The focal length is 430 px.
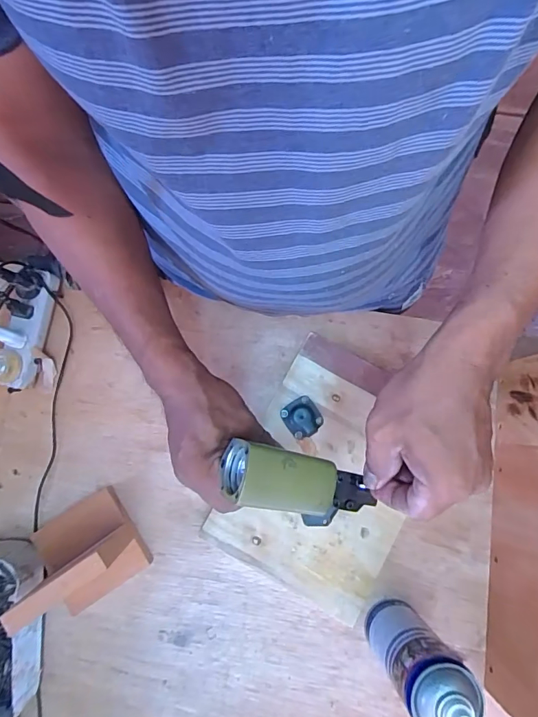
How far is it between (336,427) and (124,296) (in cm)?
30.4

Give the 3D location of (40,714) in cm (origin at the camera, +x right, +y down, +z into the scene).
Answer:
(-25.7, 39.9, 47.8)

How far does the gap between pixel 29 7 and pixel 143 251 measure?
0.210 meters

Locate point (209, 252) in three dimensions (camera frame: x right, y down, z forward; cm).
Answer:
(-4.4, -7.7, 31.2)

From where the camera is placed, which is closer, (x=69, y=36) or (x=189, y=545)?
(x=69, y=36)

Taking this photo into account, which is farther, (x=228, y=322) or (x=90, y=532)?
(x=228, y=322)

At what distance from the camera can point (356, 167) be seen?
0.226 m

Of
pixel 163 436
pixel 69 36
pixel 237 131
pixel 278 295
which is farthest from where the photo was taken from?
pixel 163 436

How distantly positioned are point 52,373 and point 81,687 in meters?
0.363

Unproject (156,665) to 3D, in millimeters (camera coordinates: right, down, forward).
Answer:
(-130, 354, 495)

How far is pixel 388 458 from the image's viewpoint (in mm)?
310

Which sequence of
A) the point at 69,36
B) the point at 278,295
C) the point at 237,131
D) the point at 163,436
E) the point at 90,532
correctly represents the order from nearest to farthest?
the point at 69,36, the point at 237,131, the point at 278,295, the point at 90,532, the point at 163,436

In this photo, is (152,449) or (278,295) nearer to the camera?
(278,295)

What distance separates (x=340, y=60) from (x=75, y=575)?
43.3cm

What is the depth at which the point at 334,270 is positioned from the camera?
0.311 meters

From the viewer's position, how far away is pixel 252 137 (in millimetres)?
219

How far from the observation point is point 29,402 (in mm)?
527

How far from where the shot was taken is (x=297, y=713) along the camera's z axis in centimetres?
49.0

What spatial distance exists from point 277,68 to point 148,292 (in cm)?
22.1

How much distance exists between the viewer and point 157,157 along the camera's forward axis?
0.747 feet

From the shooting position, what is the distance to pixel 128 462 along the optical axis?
52.9 centimetres

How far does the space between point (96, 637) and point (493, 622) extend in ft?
1.496

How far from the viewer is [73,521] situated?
500 millimetres
